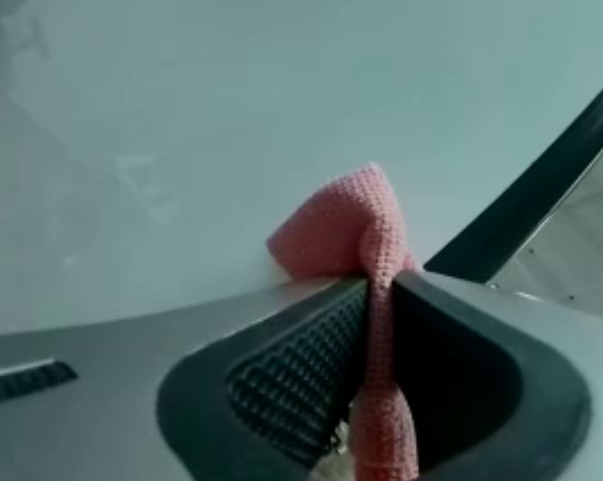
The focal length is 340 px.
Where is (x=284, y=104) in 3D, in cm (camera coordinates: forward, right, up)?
(15.1, -1.0, 6.2)

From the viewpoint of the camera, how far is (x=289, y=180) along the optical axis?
0.469 ft

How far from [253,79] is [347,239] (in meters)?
0.10

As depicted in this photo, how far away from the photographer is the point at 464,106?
13.2cm

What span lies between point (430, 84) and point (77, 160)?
0.18 meters

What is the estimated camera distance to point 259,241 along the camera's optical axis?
14.1 cm

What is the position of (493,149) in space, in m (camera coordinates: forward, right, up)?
(0.126, 0.081, 0.035)

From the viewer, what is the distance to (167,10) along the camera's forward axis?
0.18 meters

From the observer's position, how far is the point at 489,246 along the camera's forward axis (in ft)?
0.40

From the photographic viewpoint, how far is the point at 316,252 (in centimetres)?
12.6

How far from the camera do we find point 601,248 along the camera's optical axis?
2726mm

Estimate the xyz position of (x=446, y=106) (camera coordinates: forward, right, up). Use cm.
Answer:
(13.4, 6.4, 5.8)

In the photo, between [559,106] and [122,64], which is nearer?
[559,106]

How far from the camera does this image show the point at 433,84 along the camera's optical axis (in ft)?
0.45

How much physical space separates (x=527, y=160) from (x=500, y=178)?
0.64 inches

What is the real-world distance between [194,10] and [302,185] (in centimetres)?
13.8

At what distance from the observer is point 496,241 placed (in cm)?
12.2

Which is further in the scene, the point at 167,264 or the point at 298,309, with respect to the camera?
the point at 167,264

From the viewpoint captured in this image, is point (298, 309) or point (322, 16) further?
point (322, 16)

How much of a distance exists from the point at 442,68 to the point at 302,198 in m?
0.09

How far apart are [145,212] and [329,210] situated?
0.09 m
